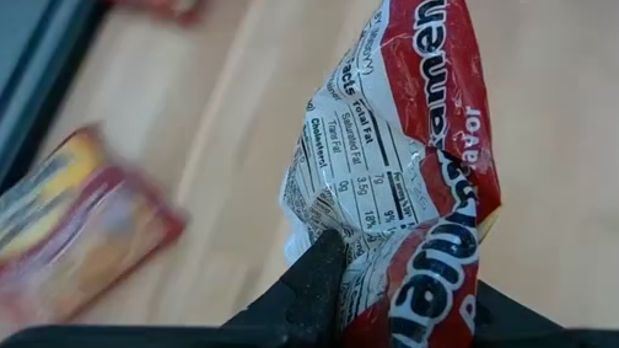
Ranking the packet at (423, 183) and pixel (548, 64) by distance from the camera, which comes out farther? pixel (548, 64)
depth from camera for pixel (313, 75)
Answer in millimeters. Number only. 332
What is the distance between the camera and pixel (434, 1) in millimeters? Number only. 93
